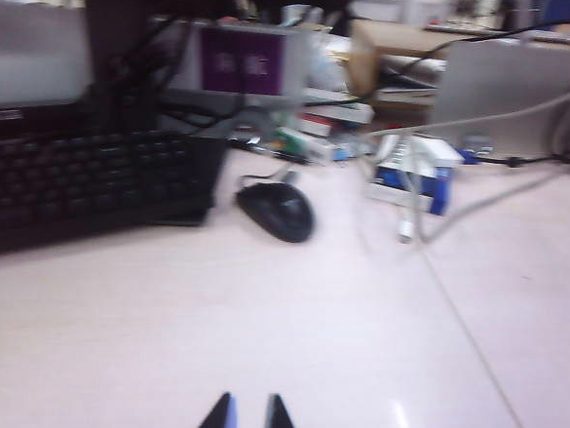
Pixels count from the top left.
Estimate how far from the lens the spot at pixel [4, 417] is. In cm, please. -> 28.6 cm
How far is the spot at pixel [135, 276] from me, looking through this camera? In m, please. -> 0.406 m
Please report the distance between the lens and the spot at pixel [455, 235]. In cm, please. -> 50.3 cm
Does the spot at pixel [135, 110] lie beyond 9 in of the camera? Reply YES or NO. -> YES
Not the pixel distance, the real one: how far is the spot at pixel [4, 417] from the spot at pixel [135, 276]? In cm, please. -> 14.8 cm
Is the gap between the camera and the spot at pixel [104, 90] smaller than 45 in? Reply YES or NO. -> YES
